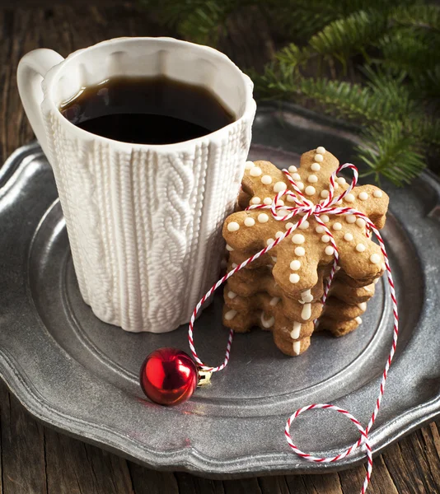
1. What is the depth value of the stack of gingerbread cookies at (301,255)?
Roughly 43.7 centimetres
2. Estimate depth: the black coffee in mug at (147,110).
Roughly 45.6 centimetres
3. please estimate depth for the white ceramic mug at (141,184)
Roughly 41.3 centimetres
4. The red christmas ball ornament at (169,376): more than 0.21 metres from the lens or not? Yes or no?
Yes
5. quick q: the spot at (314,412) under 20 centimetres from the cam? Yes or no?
No
